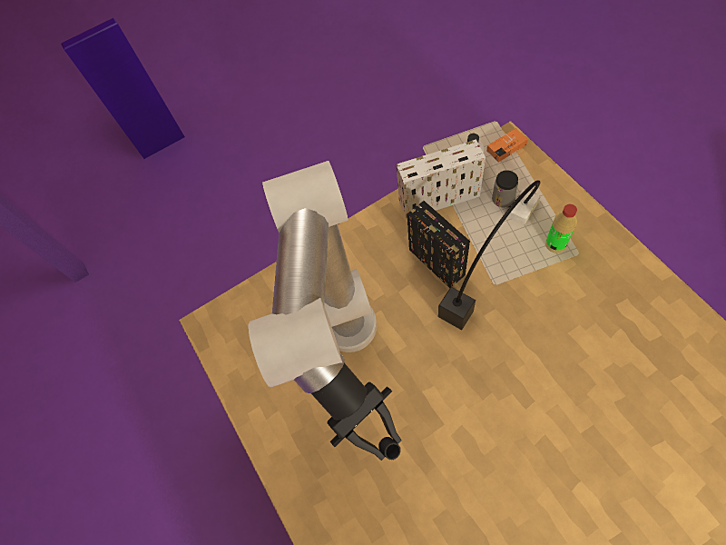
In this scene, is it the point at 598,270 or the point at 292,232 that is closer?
the point at 292,232

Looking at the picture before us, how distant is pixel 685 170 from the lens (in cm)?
225.4

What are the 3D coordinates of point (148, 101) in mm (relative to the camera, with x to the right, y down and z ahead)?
(-940, -749, 2376)

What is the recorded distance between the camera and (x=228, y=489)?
1877mm

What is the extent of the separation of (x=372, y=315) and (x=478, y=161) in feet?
1.547

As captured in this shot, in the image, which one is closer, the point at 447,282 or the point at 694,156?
the point at 447,282

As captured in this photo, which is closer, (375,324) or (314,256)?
(314,256)

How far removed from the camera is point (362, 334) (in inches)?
52.46

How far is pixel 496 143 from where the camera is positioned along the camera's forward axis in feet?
5.115

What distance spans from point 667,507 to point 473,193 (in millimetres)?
858

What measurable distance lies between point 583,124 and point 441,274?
145.1 centimetres

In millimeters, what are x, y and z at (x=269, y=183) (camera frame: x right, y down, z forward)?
(-151, -145, 881)

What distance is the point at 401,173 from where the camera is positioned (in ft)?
4.485

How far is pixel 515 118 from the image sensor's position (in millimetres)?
2471

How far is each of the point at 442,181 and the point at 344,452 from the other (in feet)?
2.330

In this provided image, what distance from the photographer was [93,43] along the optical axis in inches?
81.27

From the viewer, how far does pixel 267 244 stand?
7.571 ft
